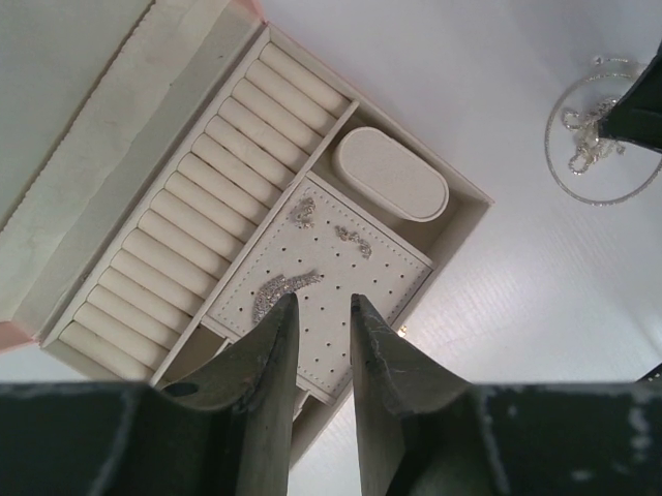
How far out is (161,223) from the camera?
0.867ft

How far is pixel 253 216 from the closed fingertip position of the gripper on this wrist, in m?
0.13

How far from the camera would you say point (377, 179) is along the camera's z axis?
0.26 metres

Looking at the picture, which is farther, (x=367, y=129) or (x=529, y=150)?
(x=529, y=150)

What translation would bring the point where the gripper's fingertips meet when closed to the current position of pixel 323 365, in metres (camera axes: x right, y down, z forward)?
(-0.002, 0.055, 0.128)

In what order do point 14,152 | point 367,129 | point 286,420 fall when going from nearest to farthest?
point 286,420, point 14,152, point 367,129

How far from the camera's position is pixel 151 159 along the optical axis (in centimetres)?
24.8

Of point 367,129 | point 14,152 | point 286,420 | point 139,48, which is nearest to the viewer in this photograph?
point 286,420

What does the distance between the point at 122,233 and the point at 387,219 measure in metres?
0.16

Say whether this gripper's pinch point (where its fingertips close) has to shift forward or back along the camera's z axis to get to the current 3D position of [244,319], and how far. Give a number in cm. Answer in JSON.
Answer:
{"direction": "forward", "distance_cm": 12.1}

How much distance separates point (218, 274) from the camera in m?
0.27

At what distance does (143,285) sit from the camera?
0.879ft

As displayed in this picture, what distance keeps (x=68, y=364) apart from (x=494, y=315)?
30.8 cm

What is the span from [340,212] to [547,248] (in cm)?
19.7

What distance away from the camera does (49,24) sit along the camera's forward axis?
0.16 m

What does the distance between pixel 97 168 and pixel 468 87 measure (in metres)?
0.26

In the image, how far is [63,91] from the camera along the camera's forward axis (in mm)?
184

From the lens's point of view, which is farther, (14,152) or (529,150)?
(529,150)

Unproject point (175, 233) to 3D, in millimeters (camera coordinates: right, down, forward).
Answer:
(-94, -9, 266)

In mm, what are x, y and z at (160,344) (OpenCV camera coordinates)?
(-106, 60, 274)

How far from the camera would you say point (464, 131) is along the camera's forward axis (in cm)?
34.4

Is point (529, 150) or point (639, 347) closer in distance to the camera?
point (529, 150)

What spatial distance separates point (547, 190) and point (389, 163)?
0.17 meters

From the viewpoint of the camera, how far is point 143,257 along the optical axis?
0.871 feet

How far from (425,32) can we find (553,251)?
0.660 feet

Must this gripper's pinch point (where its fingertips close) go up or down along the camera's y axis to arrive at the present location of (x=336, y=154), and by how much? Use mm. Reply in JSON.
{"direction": "up", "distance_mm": 72}

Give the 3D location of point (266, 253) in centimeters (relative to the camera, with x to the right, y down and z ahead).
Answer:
(-3.9, 0.3, 26.7)
